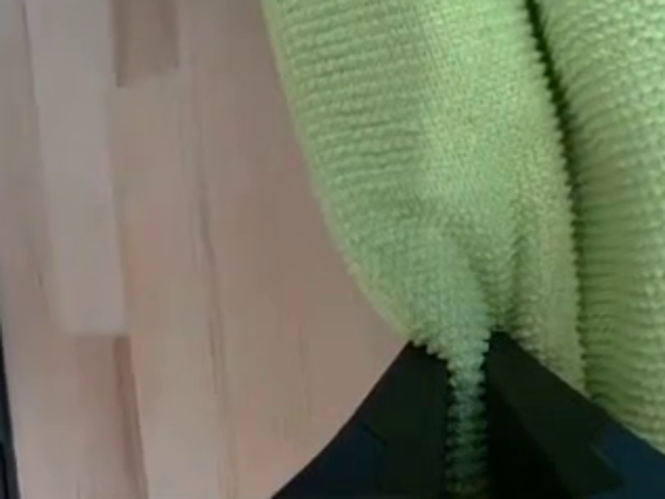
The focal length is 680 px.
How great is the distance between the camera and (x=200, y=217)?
16.8cm

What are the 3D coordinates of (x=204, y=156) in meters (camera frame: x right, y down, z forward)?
(-0.030, -0.022, 0.165)

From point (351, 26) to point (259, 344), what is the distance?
77 millimetres

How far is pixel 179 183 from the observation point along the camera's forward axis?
0.173m

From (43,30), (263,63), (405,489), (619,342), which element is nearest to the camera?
(405,489)

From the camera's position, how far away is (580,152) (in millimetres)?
105

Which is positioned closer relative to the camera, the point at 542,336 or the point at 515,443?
the point at 515,443

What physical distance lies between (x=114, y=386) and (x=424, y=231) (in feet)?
0.430

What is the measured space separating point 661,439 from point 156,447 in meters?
0.139

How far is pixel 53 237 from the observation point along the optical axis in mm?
220

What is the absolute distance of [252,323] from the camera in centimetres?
15.8

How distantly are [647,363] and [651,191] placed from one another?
0.083 ft

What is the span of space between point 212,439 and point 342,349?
5.4 cm

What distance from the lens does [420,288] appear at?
103 mm

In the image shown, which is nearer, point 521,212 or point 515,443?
point 515,443

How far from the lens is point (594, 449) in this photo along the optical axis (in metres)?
0.065

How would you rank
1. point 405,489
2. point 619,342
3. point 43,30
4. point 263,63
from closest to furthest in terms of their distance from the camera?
point 405,489 → point 619,342 → point 263,63 → point 43,30

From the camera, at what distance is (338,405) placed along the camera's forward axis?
0.142m

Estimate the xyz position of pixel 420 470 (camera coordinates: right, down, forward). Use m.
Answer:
(0.008, 0.021, 0.063)

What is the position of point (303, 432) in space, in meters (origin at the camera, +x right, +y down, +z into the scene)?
(-0.006, 0.040, 0.150)

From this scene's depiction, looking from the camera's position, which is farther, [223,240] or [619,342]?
[223,240]

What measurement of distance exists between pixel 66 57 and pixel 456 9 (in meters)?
0.138

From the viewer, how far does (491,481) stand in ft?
0.277
